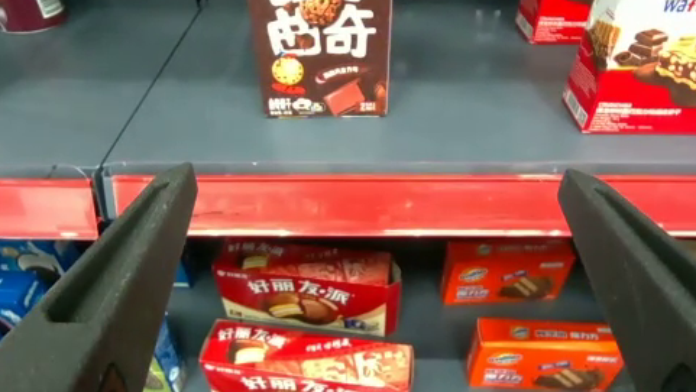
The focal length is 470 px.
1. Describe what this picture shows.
Two dark gripper jaws reach toward grey store shelves with a red front edge, holding a brown box and a red box above and red, orange and blue snack packages below.
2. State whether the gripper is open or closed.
The gripper is open, with its two jaws spread wide apart.
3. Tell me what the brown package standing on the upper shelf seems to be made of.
It seems to be made of thin printed cardboard.
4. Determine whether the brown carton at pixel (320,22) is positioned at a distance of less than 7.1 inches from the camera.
No
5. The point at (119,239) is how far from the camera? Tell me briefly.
Somewhere near 3.7 inches.
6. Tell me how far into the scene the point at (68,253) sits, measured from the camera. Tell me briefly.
Estimated at 24.6 inches.
